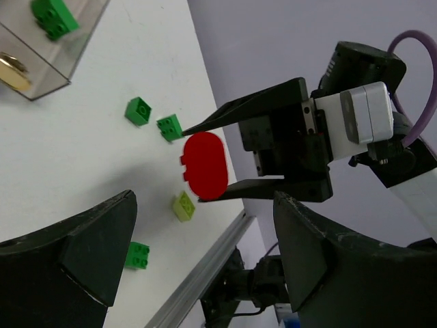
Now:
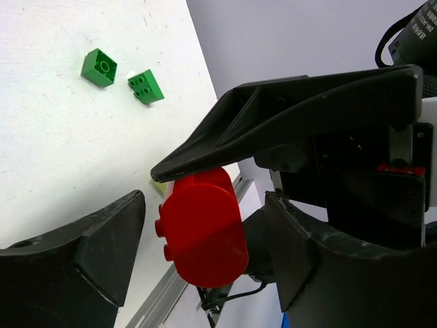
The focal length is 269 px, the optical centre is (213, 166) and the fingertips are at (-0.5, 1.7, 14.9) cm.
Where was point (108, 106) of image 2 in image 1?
[141, 141]
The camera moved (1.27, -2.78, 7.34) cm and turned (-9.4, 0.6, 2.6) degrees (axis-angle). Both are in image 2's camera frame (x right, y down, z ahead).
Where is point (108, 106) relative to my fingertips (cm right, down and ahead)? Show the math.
Same point in image 1: (141, 141)
Lens distortion: small
With the camera's turn undone = (141, 141) rotated by (9.4, -0.6, -2.6) degrees = (134, 99)
Parallax in x = 134 - 108 = 26 px
Pixels from centre = 134 - 213 = -79 px
Depth = (focal length · move right - pixels from centre · move ahead) / parallax = (269 · 1.27 - (-79) · 7.34) / 26 = (341.63 - (-579.86)) / 26 = 921.49 / 26 = 35.4 cm
Right of the camera = (x - centre x) · depth / focal length = (108 - 213) · 35.4 / 269 = -13.8 cm
Down from the camera = (y - centre y) · depth / focal length = (106 - 166) · 35.4 / 269 = -7.9 cm
From the fingertips = (right, down, depth) - fingertips = (-13.8, -7.9, 35.4) - (-0.5, 1.7, 14.9) = (-13.3, -9.6, 20.5) cm
Between the fingers? no
